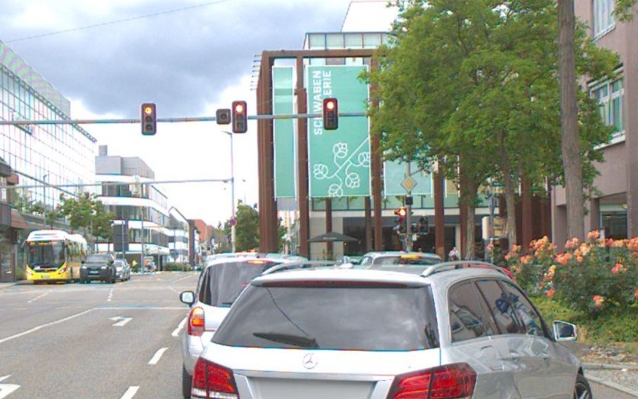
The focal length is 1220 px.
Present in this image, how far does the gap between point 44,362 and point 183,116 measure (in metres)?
23.9

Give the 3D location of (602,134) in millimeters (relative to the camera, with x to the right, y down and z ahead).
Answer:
(8034, -1760, 35136)

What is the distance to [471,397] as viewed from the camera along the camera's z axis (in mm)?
6482

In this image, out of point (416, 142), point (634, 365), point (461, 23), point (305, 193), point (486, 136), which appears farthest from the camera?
point (305, 193)

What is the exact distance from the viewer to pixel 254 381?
6.80 metres

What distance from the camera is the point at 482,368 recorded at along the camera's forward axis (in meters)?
6.74

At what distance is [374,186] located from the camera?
7460 centimetres

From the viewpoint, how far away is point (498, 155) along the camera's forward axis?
32926 millimetres

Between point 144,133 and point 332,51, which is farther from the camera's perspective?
point 332,51

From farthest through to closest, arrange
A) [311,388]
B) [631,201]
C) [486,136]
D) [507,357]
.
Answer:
[631,201]
[486,136]
[507,357]
[311,388]

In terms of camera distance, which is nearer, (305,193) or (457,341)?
(457,341)

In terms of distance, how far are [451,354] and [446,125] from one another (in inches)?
926

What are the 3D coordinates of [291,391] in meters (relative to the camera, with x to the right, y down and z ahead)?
(-0.15, 1.01, 6.70)

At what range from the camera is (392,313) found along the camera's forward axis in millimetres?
6658

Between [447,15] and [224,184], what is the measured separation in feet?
141

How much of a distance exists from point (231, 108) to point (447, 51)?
42.5ft

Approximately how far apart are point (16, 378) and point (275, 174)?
5629 centimetres

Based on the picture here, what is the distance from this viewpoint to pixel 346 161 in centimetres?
7178

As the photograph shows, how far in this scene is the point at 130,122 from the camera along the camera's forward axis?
4109 cm

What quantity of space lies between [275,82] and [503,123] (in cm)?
4479

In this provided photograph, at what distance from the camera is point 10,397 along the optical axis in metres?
13.2

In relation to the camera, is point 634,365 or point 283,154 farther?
point 283,154

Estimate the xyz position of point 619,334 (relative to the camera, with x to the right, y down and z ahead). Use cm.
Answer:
(506, 217, 2072)
